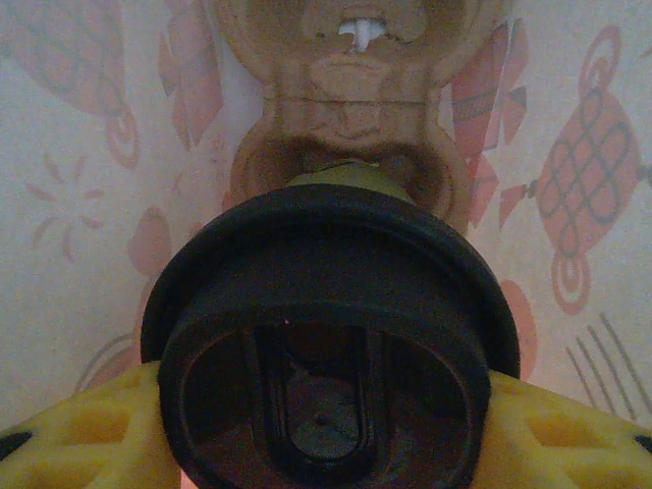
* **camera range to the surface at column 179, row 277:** 8.5 cm
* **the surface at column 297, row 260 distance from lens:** 7.5 cm
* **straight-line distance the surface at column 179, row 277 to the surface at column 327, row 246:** 3.3 cm
